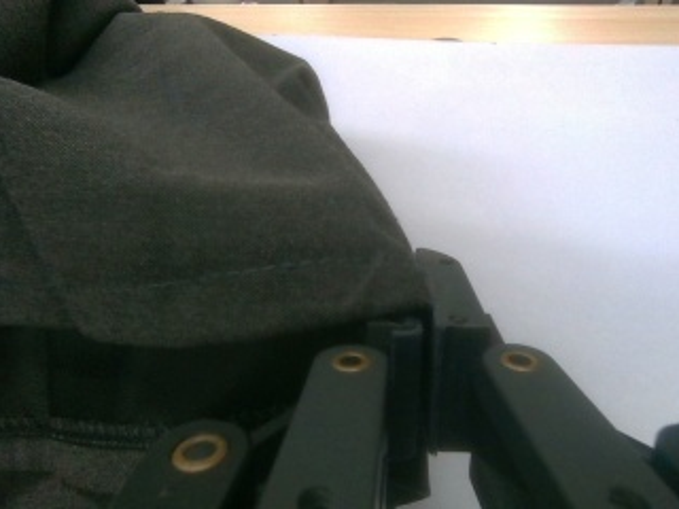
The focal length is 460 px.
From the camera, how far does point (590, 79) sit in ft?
1.025

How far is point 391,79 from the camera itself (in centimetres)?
36.0

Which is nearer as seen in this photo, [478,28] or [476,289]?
[476,289]

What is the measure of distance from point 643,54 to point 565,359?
0.252 meters

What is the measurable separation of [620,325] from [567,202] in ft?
0.261

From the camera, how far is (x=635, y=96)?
0.963ft

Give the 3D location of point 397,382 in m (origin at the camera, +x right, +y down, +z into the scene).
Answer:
(0.011, 0.023, 0.083)

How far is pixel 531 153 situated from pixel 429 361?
24.1 centimetres

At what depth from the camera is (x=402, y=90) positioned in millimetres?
348

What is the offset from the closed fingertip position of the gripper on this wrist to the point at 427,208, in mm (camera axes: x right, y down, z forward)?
(37, -36, 163)

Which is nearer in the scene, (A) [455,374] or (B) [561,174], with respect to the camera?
(A) [455,374]

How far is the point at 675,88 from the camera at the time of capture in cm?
28.9

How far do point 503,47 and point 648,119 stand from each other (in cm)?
12.8

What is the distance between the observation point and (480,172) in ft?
0.928

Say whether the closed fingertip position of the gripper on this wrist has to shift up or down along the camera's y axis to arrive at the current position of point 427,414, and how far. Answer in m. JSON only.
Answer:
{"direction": "down", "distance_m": 0.021}

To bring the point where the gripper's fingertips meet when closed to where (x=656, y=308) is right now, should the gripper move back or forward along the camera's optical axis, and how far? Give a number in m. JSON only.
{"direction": "forward", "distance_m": 0.097}

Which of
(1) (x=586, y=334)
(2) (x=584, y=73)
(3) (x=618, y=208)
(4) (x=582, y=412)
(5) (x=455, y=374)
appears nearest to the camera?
(4) (x=582, y=412)

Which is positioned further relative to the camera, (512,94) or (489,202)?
(512,94)

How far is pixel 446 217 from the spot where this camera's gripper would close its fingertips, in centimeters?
16.6

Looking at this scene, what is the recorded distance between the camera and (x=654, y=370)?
0.193m

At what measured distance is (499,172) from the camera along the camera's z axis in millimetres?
280

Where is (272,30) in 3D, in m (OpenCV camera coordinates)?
(-0.070, -0.236, 0.490)

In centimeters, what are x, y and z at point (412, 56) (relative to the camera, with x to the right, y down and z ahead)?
(6.0, -16.2, 37.2)

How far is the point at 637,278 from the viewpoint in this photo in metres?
0.219

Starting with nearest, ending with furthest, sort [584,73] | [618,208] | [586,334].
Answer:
[586,334], [618,208], [584,73]

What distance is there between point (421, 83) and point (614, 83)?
13.5cm

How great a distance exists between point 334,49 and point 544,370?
38.9 centimetres
